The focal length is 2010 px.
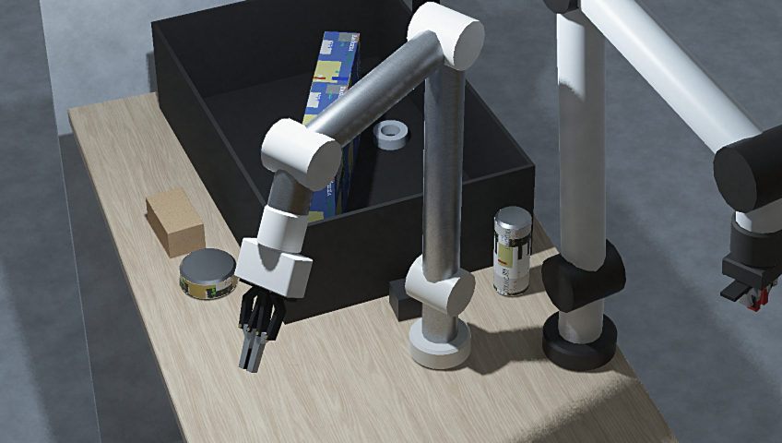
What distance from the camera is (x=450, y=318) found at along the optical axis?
2.826 m

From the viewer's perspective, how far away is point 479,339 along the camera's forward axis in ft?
9.544

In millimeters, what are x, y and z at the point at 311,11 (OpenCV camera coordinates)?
(-134, -351, 3374)

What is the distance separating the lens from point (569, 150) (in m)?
2.668

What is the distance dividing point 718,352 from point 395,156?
4.113 ft

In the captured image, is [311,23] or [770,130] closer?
[770,130]

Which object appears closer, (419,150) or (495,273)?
(495,273)

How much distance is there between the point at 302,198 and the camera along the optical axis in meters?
2.450

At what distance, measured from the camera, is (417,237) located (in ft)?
9.652

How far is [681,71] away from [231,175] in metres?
0.859

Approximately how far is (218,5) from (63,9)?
0.268m

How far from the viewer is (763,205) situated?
2304 millimetres

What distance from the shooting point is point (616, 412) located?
2787 millimetres

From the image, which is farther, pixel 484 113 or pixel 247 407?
pixel 484 113

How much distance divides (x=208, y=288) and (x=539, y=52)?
2322mm

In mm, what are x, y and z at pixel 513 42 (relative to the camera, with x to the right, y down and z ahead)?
(314, -458, 5168)

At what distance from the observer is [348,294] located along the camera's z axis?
2954 mm
